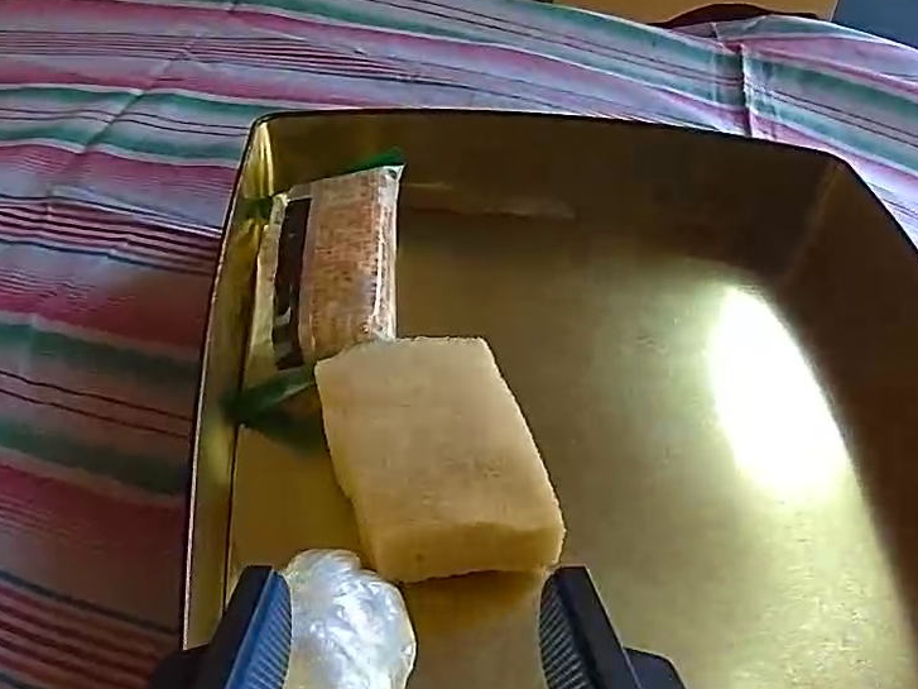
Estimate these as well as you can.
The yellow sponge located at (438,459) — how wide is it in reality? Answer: 5.7 centimeters.
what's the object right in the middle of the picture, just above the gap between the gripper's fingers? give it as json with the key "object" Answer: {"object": "yellow sponge"}
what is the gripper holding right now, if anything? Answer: nothing, its jaws are open
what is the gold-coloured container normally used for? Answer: holding or storing things
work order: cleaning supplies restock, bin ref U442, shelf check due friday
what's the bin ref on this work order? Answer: U442
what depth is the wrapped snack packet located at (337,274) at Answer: 26.2 centimeters.
